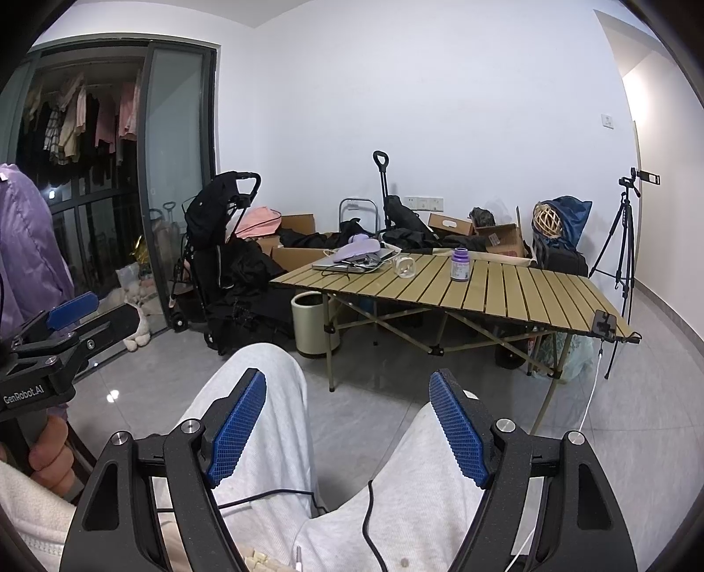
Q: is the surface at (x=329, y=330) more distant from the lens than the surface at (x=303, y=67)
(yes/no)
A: No.
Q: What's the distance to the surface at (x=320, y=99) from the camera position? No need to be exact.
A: 1.6 meters.
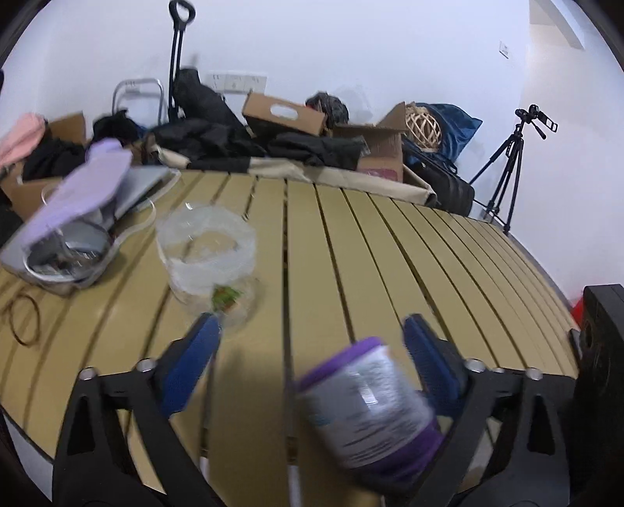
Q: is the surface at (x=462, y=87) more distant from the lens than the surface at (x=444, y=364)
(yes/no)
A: Yes.
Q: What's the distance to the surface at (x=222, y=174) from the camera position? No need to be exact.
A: 0.5 meters.
